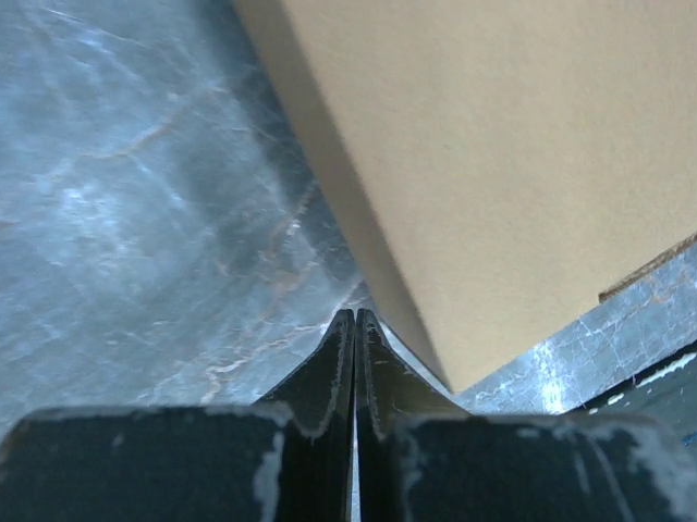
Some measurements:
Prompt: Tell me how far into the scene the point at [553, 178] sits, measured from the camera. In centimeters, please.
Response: Approximately 13.7 centimeters.

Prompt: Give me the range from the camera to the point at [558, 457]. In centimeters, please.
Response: Approximately 3.1 centimeters.

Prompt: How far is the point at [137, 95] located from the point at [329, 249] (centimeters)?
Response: Approximately 8.6 centimeters.

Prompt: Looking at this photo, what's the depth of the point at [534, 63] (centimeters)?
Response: Approximately 12.4 centimeters.

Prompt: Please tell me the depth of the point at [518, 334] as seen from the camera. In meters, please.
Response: Approximately 0.148 meters.

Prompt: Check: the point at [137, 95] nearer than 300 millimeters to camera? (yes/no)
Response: Yes.

